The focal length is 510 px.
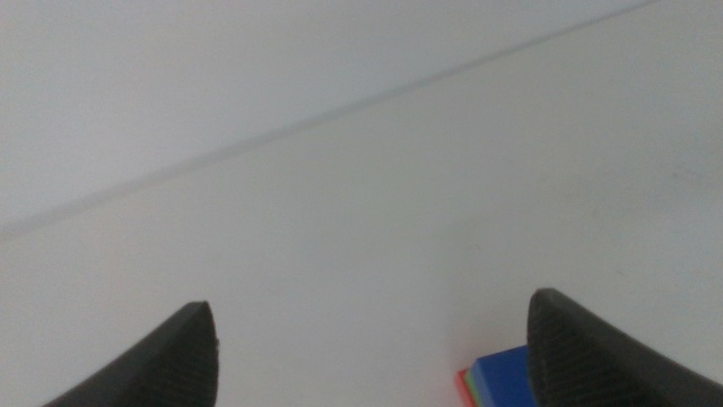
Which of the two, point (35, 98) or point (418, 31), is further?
point (418, 31)

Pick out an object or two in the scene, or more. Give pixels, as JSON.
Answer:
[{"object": "blue cube", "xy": [504, 371]}]

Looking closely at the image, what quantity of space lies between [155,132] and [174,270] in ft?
0.475

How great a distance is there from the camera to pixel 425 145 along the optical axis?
0.583m

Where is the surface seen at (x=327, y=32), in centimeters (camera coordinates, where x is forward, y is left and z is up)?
(48.5, 3.2, 16.1)

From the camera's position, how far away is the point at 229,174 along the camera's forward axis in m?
0.588

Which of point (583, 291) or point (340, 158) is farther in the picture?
point (340, 158)

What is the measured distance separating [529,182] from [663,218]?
134mm

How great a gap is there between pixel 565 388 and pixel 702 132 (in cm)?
57.1

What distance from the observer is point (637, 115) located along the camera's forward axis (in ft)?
1.881

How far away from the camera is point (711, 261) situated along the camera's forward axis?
493mm

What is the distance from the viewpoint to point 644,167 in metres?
0.545

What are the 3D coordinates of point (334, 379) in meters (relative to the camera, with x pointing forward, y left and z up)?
(0.481, 0.025, -0.165)

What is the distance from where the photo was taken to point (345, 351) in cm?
49.1

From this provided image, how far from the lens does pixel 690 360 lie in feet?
1.498

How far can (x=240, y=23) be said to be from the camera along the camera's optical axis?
0.441 meters

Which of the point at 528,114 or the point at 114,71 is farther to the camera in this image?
the point at 528,114

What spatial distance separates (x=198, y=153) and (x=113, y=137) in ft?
0.300
